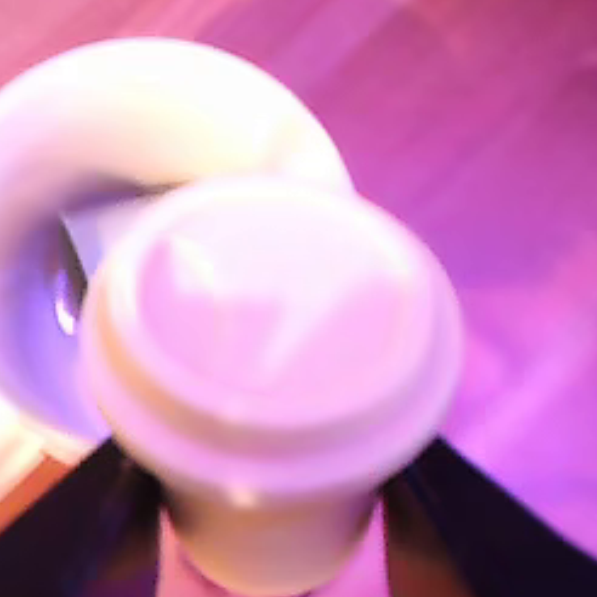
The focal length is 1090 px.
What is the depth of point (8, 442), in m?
0.203
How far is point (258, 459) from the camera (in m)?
0.095
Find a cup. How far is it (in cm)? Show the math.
Position in the image: (270, 336)
Edges: (167, 491), (371, 204)
Size in the image = sqrt((371 - 167)^2 + (491 - 204)^2) = 352 px
True size ≈ 3.4 cm
Depth = focal length * true size / size in the image = 1090 * 3.4 / 352 = 10.5 cm
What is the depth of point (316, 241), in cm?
10.6
